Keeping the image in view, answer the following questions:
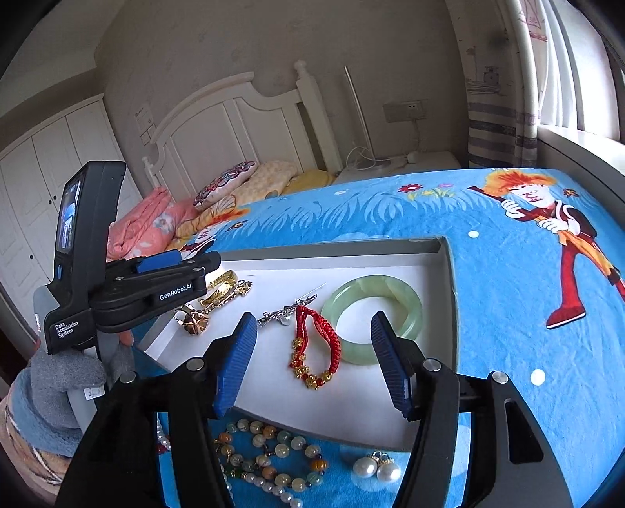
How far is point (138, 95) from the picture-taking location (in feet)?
3.932

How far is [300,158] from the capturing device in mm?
1152

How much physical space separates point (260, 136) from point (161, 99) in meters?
0.912

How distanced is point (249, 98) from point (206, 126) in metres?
0.354

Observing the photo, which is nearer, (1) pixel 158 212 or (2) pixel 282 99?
(2) pixel 282 99

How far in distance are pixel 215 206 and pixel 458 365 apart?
1062mm

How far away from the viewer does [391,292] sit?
18.6 cm

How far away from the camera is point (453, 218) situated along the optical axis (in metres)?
0.256

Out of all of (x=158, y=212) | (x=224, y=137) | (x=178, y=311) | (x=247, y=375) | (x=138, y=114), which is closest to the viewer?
(x=247, y=375)

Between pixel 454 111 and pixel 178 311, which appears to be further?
pixel 454 111

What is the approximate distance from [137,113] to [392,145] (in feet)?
6.257

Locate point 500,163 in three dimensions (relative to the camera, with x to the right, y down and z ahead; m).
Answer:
(0.587, -0.287, 0.547)

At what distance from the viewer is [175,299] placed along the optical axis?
137mm

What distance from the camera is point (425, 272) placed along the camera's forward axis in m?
0.200

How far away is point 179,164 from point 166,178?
25.1 centimetres

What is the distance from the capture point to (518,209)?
22.3 centimetres

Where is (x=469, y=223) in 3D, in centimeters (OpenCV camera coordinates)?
(18.2, -3.7, 23.8)

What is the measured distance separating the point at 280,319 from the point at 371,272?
0.316ft

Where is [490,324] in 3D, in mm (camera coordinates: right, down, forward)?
(133, 52, 139)

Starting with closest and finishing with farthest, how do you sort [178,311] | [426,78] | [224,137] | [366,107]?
1. [178,311]
2. [426,78]
3. [366,107]
4. [224,137]

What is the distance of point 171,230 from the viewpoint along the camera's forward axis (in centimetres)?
111.1

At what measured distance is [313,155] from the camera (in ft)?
3.693

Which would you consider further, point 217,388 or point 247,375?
point 247,375
